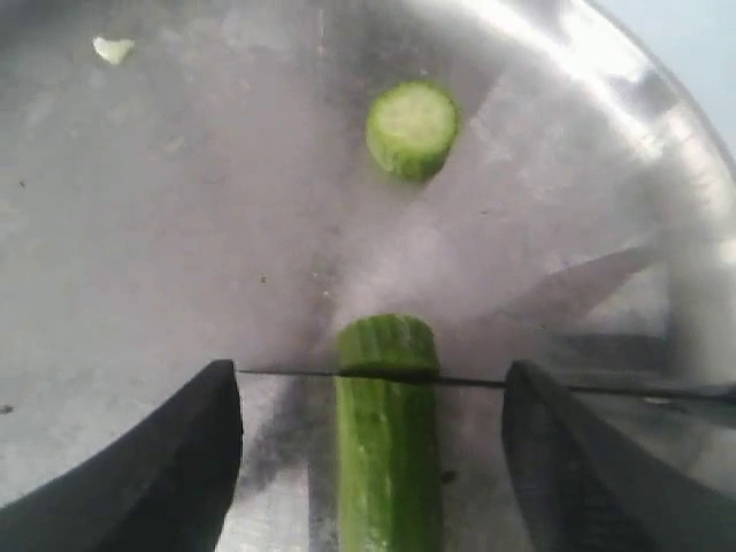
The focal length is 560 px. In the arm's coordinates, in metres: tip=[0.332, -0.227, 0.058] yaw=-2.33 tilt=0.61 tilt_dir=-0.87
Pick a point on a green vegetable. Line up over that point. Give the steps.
Green vegetable: pixel (390, 447)
Where the gripper would land: (369, 400)
Error right in the picture ≈ 0.005 m
Error up in the picture ≈ -0.010 m
Picture right, in the arm's axes = (cos(yaw), sin(yaw)) = (cos(-2.33), sin(-2.33)) = (-0.688, -0.725)
Picture up, in the arm's axes = (-sin(yaw), cos(yaw)) = (0.725, -0.688)
Move = error right × picture right + error up × picture up = 0.005 × (-0.688, -0.725) + (-0.010) × (0.725, -0.688) = (-0.011, 0.003) m
Target = tip + move = (0.332, -0.227) + (-0.011, 0.003) = (0.321, -0.224) m
Length of the move = √((-0.011)² + 0.003²) = 0.011 m
Lined up before moving (within 0.02 m)? 0.011 < 0.02, so yes
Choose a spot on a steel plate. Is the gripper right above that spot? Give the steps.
Steel plate: pixel (171, 230)
Where the gripper would land: (369, 400)
Error right in the picture ≈ -0.054 m
Error up in the picture ≈ 0.047 m
Picture right, in the arm's axes = (cos(yaw), sin(yaw)) = (cos(-2.33), sin(-2.33)) = (-0.688, -0.725)
Picture up, in the arm's axes = (-sin(yaw), cos(yaw)) = (0.725, -0.688)
Move = error right × picture right + error up × picture up = -0.054 × (-0.688, -0.725) + 0.047 × (0.725, -0.688) = (0.071, 0.007) m
Target = tip + move = (0.332, -0.227) + (0.071, 0.007) = (0.403, -0.220) m
Length of the move = √(0.071² + 0.007²) = 0.071 m
Lined up (within 0.02 m)? 0.071 ≥ 0.02, so no
